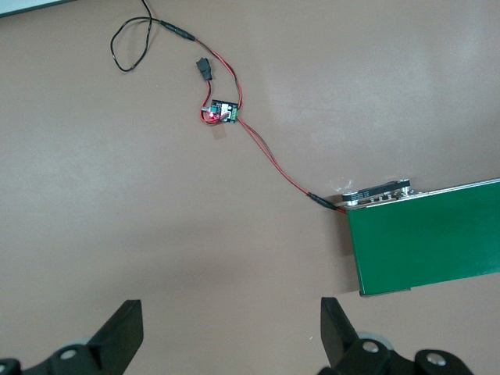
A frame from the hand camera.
Q: Shift needed to aim at the small circuit board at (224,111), excluding any forward motion? Give it in centimetres. Answer in a sentence.
A: Lining the jaws up with the small circuit board requires a translation of 4.0 centimeters to the left and 17.1 centimeters up.
Q: Is the small circuit board beyond where the jaws end up after a 23 centimeters advance along their pointing direction? Yes or no?
A: yes
